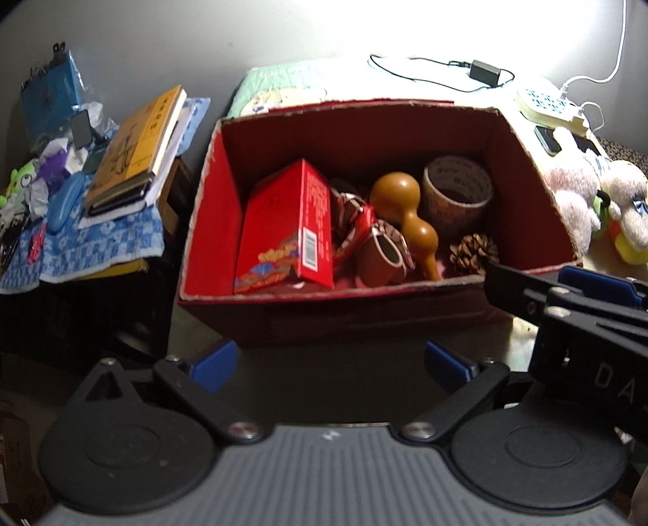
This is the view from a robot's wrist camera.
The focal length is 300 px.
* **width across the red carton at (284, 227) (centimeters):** 9
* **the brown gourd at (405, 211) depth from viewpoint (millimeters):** 309
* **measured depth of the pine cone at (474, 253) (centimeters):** 29
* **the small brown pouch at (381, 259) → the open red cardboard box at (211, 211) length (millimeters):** 159
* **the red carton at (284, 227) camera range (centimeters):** 27
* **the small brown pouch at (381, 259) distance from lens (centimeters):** 28
